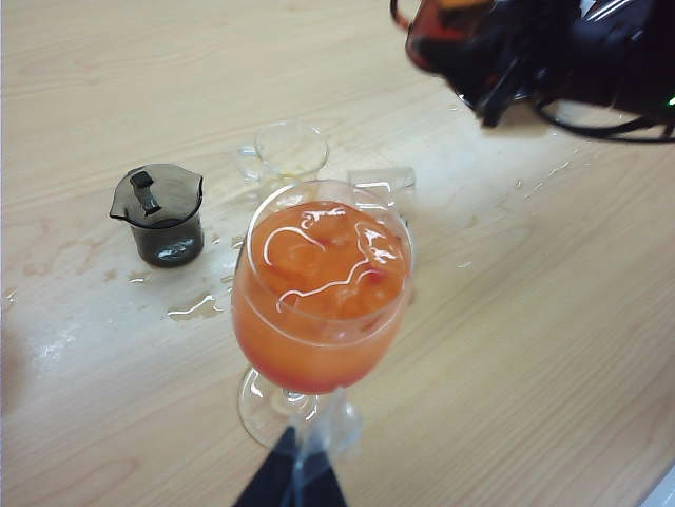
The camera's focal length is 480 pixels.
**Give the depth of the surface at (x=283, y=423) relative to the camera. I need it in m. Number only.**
0.335

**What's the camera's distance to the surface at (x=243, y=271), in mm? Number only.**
182

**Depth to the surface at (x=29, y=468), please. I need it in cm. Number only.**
29.5

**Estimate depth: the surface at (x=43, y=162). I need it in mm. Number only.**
416

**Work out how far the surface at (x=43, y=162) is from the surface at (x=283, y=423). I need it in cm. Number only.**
30.5

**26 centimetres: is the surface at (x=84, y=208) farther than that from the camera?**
yes

